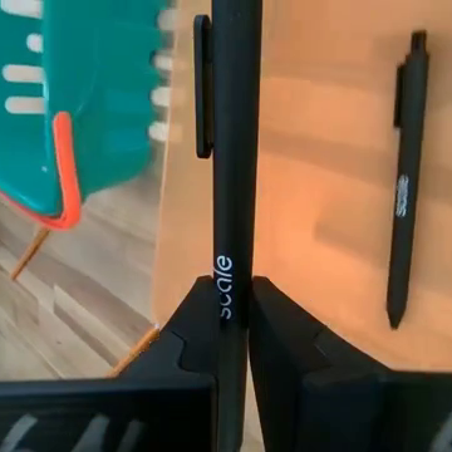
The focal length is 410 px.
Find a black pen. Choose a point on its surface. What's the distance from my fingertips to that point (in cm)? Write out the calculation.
Where the fingertips would meet: pixel (237, 296), depth ~ 10.9 cm
Black pen: pixel (411, 73), depth ~ 18.6 cm
Forward = object depth - fingertip depth = 18.6 - 10.9 = 7.7 cm
Right of the fingertips ~ 8.8 cm
Down from the fingertips ~ -8.9 cm
Straight-line distance = sqrt(forward**2 + right**2 + down**2) = sqrt(7.7**2 + 8.8**2 + (-8.9)**2) = 14.7 cm
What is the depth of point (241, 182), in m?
0.09
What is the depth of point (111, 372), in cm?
43.3
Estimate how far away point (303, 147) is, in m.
0.24
